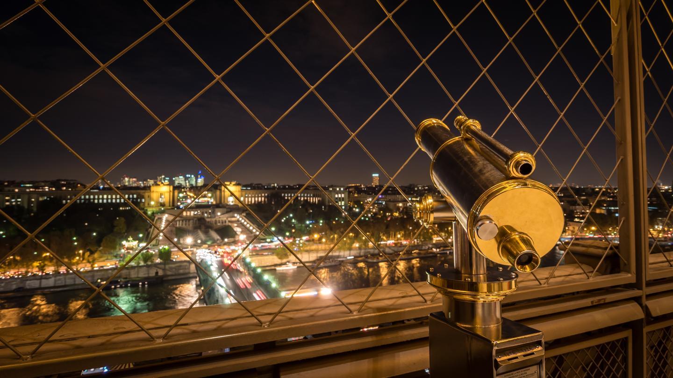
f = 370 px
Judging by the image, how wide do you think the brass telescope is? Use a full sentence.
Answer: The real-world width of the brass telescope is close to 306mm.
